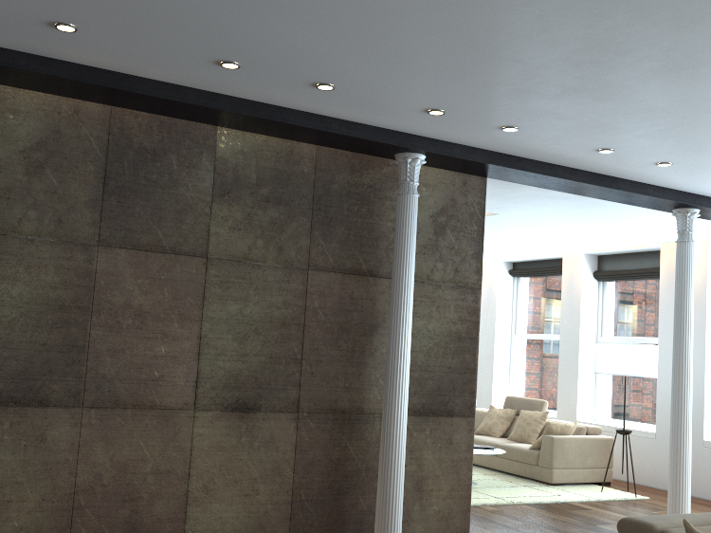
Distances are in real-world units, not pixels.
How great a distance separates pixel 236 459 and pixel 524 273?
8.45 meters

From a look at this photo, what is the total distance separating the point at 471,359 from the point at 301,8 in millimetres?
3580

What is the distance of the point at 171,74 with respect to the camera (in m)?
4.90

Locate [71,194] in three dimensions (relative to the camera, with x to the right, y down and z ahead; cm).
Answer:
(-176, -44, 517)

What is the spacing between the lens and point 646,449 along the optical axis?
10590 mm

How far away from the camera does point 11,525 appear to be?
4.91 m

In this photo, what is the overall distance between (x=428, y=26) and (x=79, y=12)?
1682 mm

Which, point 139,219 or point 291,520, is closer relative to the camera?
point 139,219

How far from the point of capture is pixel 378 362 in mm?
6195

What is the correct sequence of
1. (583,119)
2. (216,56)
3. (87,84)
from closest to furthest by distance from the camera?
(216,56) < (87,84) < (583,119)

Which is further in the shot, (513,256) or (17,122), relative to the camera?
(513,256)

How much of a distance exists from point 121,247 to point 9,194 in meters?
0.74

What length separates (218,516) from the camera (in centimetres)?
553

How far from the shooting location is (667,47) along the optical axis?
403 centimetres

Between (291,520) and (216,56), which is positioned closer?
(216,56)

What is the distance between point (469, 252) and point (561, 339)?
590cm

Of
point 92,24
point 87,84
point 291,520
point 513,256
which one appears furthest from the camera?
point 513,256

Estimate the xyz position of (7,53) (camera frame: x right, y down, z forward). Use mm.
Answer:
(-1936, -1183, 4621)

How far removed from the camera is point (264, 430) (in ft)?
18.8

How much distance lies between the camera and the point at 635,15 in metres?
3.68

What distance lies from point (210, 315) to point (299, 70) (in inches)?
70.6

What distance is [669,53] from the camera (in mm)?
4102

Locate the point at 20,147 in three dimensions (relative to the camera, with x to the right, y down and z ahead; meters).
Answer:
(-2.03, -0.72, 5.04)
